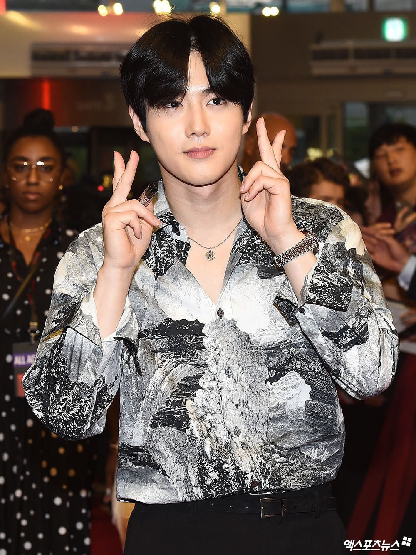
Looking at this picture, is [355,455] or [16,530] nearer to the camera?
[16,530]

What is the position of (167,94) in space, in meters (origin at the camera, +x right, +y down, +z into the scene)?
(-0.08, -0.36, 1.38)

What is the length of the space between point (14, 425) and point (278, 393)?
1836mm

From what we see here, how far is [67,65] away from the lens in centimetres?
764

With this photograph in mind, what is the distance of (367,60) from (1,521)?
21.6 ft

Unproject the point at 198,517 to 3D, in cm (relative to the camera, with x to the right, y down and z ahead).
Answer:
(-2, 45, 132)

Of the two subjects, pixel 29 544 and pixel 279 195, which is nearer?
pixel 279 195

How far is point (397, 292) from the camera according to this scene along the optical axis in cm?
335

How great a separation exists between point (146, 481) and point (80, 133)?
269 inches

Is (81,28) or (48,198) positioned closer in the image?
(48,198)

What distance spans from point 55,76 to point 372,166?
465 centimetres

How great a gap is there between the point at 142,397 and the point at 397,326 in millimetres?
2143

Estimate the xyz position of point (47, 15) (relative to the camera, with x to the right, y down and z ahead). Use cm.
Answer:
(-177, -289, 770)

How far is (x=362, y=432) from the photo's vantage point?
3473 mm

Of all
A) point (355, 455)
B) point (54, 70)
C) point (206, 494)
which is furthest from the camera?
point (54, 70)

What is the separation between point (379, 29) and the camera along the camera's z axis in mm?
7965

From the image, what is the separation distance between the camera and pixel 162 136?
55.1 inches

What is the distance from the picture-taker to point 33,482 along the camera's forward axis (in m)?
2.90

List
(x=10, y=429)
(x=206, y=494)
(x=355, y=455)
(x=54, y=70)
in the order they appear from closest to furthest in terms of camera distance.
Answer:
(x=206, y=494), (x=10, y=429), (x=355, y=455), (x=54, y=70)

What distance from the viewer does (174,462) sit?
1.32 metres

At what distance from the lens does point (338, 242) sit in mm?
1362

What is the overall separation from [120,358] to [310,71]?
723 centimetres

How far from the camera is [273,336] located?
1366mm
